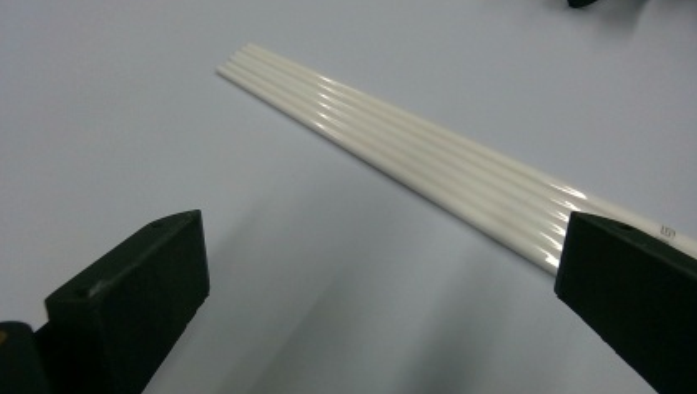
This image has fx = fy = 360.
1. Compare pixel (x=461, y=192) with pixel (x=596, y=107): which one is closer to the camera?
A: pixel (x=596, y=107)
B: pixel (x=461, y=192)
B
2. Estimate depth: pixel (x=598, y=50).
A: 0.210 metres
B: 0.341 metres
A
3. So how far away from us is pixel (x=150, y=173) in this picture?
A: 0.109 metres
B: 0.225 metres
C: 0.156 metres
C
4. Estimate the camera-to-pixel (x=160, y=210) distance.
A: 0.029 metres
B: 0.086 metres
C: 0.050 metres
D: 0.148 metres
D
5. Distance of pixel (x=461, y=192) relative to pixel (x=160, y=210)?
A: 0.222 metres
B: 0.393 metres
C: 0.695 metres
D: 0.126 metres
D
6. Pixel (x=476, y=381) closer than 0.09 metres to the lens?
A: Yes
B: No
B
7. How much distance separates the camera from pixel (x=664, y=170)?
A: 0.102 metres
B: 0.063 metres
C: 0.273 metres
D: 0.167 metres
D
